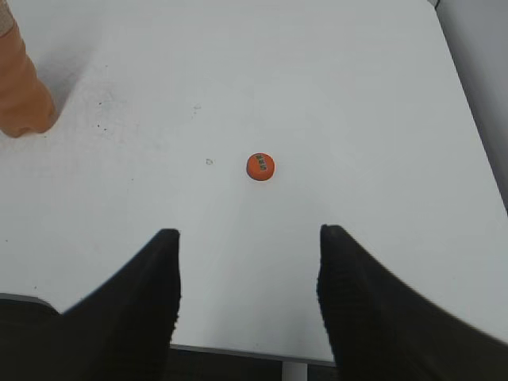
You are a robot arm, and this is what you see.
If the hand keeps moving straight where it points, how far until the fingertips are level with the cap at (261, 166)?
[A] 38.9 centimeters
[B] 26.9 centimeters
B
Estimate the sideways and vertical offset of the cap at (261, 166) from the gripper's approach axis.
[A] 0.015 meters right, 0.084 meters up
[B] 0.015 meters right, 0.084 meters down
B
